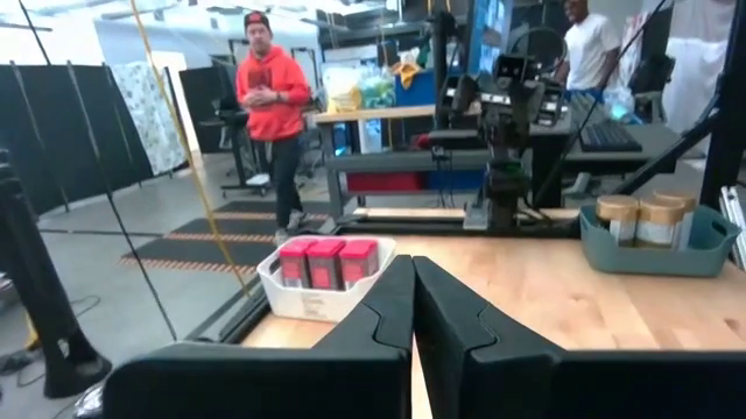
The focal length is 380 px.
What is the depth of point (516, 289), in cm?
60.6
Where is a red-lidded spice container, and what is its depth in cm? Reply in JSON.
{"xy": [322, 254], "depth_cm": 59.9}
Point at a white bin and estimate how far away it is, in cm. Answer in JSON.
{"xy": [311, 304], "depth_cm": 56.0}
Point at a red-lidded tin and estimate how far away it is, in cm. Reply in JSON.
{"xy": [358, 255], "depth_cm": 58.4}
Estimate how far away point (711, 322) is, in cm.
48.9
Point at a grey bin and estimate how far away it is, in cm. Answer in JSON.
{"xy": [612, 260], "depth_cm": 61.0}
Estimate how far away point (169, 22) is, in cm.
503.8
